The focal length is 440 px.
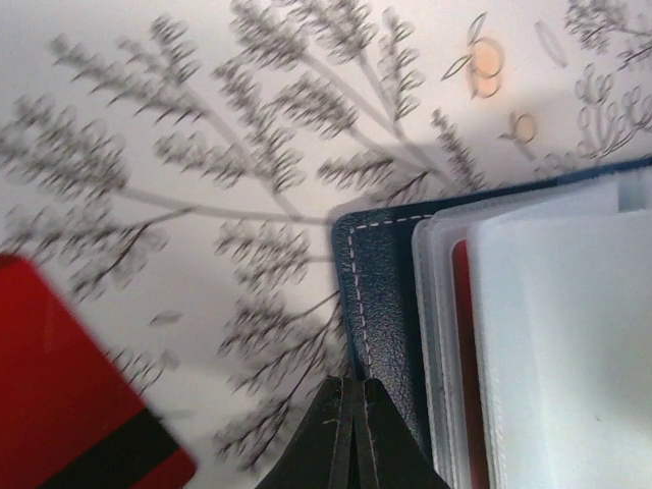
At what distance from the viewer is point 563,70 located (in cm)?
11.3

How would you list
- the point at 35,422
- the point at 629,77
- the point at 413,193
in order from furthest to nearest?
the point at 629,77 > the point at 413,193 > the point at 35,422

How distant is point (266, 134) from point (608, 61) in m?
0.100

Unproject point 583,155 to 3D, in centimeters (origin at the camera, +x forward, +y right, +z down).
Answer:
(11.8, 7.1, -2.5)

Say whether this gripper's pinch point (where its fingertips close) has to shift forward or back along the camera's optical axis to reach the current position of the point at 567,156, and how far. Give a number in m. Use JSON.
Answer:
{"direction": "forward", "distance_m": 0.021}

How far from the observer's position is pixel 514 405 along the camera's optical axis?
10.8 centimetres

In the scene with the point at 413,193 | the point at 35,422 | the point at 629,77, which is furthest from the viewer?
the point at 629,77

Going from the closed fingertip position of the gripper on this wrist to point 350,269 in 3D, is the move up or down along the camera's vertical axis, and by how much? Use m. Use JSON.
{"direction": "up", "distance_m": 0.029}

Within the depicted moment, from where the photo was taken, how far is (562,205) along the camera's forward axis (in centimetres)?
11.5

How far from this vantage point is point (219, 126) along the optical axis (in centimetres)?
8.4

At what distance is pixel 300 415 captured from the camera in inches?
3.75

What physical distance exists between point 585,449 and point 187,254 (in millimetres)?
117

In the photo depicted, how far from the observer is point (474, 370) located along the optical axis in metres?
0.106

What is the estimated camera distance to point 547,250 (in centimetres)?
11.1

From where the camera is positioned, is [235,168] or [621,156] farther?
[621,156]

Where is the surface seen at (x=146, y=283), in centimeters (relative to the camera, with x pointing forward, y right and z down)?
(8.2, -3.3, 0.7)

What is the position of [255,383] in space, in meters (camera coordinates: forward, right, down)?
(0.091, -0.014, 0.028)

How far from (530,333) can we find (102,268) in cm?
9.8

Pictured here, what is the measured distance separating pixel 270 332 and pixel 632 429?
0.111 meters

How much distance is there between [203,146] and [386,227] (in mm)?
42

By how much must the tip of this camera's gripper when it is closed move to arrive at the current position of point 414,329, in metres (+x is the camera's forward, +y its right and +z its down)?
(0.007, 0.014, -0.014)

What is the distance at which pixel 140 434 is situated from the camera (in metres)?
0.084

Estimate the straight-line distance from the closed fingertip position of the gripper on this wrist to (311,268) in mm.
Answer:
31

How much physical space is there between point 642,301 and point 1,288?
0.157 m

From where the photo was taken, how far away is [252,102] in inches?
3.39

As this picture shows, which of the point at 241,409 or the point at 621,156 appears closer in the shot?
the point at 241,409

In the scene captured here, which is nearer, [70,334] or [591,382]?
[70,334]
